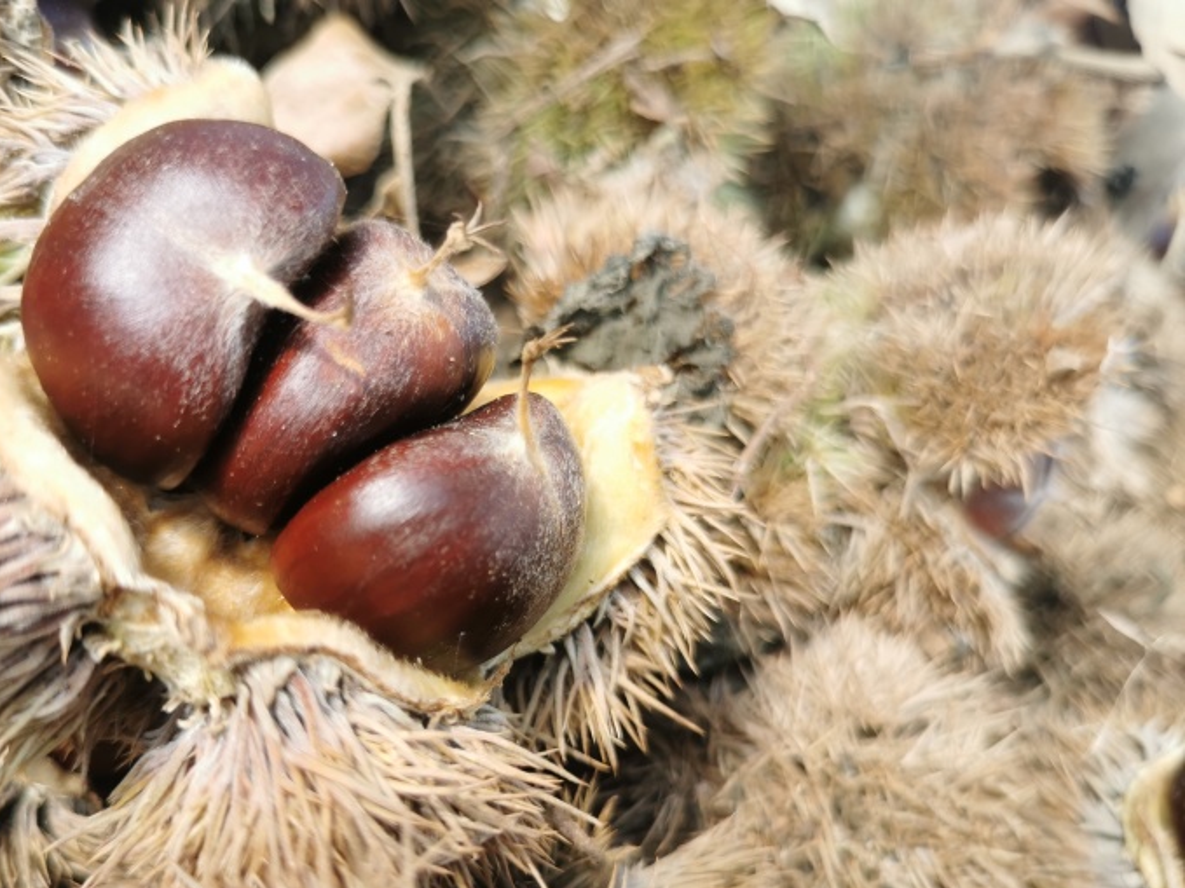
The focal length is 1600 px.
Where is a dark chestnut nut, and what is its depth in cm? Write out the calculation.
Pixel: (171, 285)
Opposite edges: (81, 442), (262, 128)
Size in pixels = √((262 − 81)² + (442 − 128)²) = 362 px
Actual size ≈ 2.8 cm
Distance = focal length × actual size ÷ size in pixels = 1600 × 2.8 ÷ 362 = 12.4 cm
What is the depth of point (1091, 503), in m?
0.166
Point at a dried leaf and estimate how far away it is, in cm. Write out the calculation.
Pixel: (337, 93)
Opposite edges: (327, 16), (349, 173)
Size in pixels = √((349 − 327)² + (173 − 16)²) = 159 px
Actual size ≈ 1.7 cm
Distance = focal length × actual size ÷ size in pixels = 1600 × 1.7 ÷ 159 = 17.1 cm
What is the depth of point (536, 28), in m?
0.179
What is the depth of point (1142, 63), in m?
0.195
